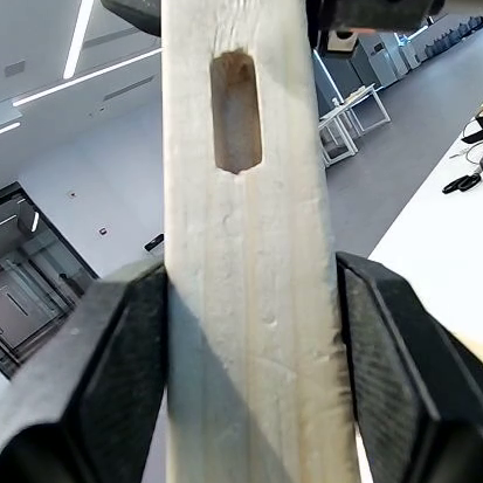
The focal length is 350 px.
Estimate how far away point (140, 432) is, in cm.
6.7
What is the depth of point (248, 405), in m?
0.074
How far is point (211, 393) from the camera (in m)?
0.075
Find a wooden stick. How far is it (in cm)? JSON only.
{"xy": [263, 448], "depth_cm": 7.2}
